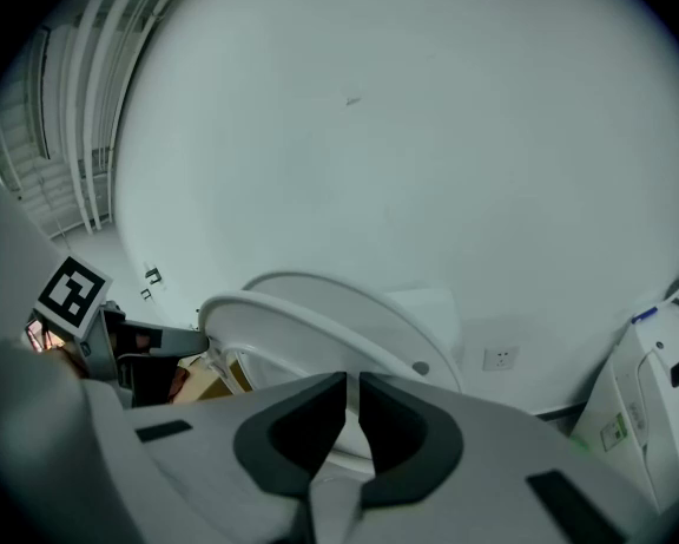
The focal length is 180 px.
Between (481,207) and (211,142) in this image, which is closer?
(481,207)

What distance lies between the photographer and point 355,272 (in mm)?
380

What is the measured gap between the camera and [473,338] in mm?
328

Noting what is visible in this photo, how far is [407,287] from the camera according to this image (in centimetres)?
34.6

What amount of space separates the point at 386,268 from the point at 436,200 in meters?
0.159

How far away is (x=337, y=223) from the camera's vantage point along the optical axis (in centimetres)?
35.5

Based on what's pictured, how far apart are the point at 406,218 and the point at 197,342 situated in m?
0.365

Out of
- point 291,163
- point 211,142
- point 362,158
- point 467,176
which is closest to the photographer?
point 467,176

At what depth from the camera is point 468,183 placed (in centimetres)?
23.7

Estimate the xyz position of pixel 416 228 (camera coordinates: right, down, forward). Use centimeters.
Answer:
(13.7, -8.0, 29.9)

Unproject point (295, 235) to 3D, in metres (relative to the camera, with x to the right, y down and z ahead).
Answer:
(-0.102, -0.085, 0.406)

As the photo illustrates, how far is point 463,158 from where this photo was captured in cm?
22.5

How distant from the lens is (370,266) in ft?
1.185

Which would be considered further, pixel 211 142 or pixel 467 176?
pixel 211 142

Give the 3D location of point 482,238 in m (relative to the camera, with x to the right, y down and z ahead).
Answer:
(0.249, -0.062, 0.257)

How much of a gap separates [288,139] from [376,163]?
0.195 metres

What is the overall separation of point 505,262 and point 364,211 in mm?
280

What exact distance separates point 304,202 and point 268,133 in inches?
7.24

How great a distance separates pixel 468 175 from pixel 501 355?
414 mm

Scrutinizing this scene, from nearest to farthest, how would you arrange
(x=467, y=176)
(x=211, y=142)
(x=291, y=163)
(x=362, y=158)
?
(x=467, y=176), (x=362, y=158), (x=291, y=163), (x=211, y=142)

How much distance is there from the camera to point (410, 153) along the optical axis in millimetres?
256

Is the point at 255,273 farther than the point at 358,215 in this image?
Yes

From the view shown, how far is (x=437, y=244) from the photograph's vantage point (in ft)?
0.966
